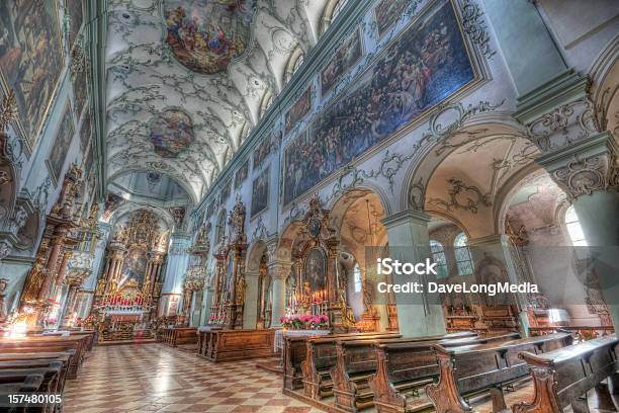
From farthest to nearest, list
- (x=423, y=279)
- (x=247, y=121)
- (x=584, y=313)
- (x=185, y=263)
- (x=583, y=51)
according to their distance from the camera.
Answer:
(x=185, y=263) > (x=247, y=121) > (x=584, y=313) > (x=423, y=279) > (x=583, y=51)

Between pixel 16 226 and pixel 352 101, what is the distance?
9423 millimetres

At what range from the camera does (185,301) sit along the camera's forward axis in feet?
64.8

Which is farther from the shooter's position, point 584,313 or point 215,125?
point 215,125

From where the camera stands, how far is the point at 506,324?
8781 mm

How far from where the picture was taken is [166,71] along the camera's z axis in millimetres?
14602

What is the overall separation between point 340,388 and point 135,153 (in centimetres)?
2237

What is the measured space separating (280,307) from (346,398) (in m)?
6.63

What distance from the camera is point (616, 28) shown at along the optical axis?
3.68 meters

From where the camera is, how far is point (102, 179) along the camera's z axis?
61.9ft

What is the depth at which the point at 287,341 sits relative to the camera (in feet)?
17.3

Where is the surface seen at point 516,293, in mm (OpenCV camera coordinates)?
(5746, 2402, 7684)

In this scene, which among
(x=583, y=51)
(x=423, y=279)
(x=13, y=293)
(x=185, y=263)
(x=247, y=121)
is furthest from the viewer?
(x=185, y=263)

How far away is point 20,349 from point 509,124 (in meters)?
8.77

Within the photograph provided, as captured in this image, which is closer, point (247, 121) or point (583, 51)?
point (583, 51)

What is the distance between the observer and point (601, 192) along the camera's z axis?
352 centimetres

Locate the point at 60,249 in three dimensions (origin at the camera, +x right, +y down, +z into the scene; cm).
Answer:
(-911, 157, 1011)

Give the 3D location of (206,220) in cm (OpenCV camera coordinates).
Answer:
(-769, 102, 2072)

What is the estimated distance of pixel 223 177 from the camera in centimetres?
1867

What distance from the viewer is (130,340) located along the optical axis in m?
17.8

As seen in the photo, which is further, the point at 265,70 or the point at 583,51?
the point at 265,70

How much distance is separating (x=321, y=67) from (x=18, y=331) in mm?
11803

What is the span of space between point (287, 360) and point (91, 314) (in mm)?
23193
